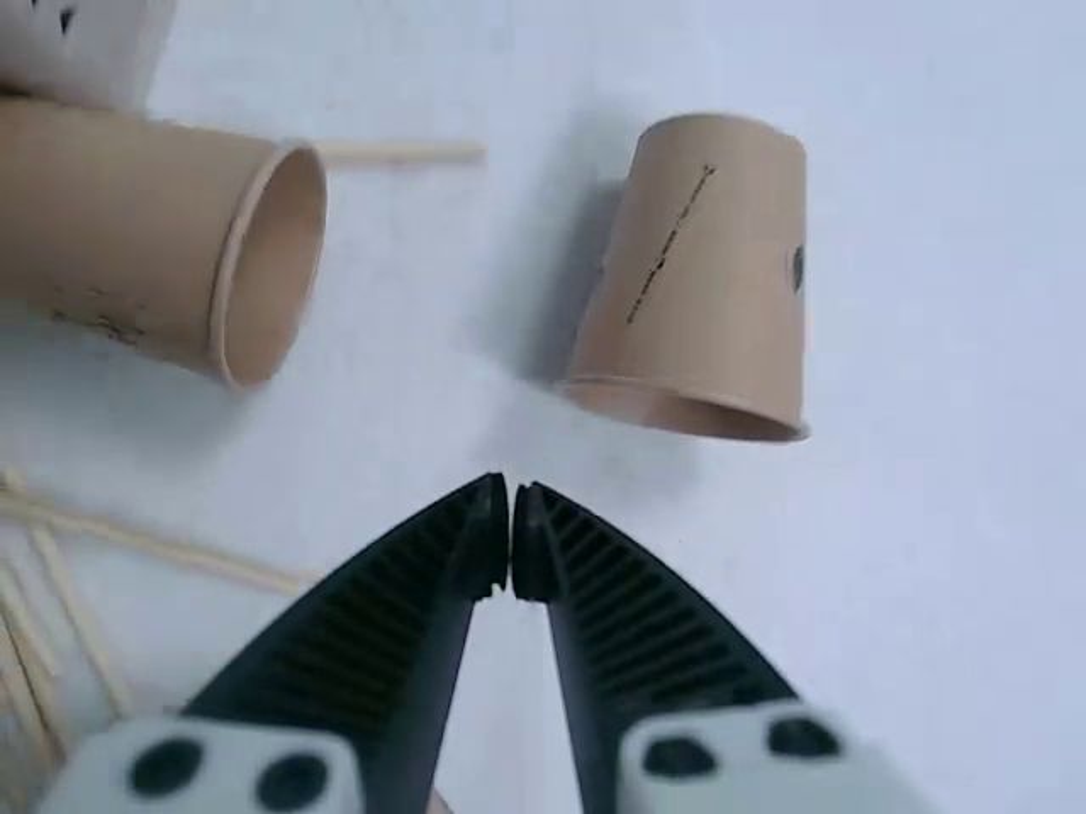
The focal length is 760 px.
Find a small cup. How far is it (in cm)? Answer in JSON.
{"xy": [696, 280], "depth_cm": 20.1}
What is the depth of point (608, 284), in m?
0.22
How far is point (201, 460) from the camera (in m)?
0.24
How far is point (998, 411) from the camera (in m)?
0.29
